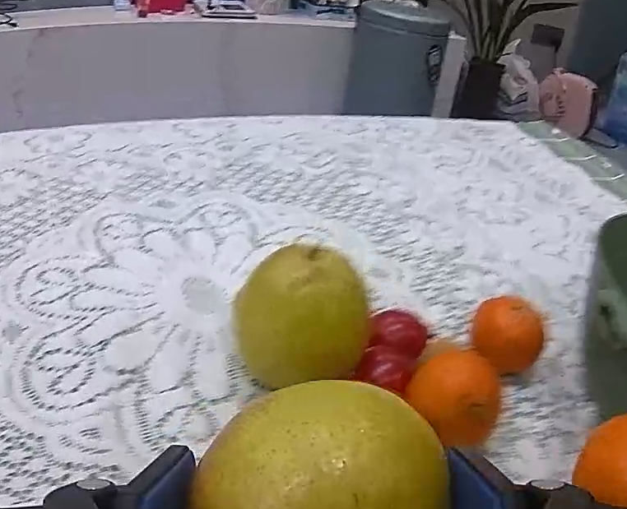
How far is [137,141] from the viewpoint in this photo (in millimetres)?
517

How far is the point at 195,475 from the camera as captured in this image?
0.426 feet

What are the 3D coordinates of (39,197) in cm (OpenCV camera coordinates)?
(-20.0, -4.5, 41.8)

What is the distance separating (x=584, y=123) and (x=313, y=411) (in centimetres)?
226.7

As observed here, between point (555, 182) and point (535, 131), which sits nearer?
point (555, 182)

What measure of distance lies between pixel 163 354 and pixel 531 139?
1.779 ft

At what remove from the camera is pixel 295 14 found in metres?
1.69

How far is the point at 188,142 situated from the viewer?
52.6 cm

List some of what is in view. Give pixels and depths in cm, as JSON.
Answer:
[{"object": "large yellow-green pear", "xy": [317, 502], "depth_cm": 11.4}, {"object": "grey bin", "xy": [395, 58], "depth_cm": 153.3}]

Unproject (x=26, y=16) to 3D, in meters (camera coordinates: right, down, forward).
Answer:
(-0.752, -0.641, 1.412)

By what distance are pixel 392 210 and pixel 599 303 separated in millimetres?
230

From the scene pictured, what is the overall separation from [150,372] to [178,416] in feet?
0.10

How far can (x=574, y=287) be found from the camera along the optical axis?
0.41 meters

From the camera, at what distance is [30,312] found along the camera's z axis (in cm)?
31.0

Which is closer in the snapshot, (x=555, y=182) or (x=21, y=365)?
(x=21, y=365)

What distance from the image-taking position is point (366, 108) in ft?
5.38

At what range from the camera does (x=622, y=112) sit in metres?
2.25

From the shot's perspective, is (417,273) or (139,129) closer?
(417,273)
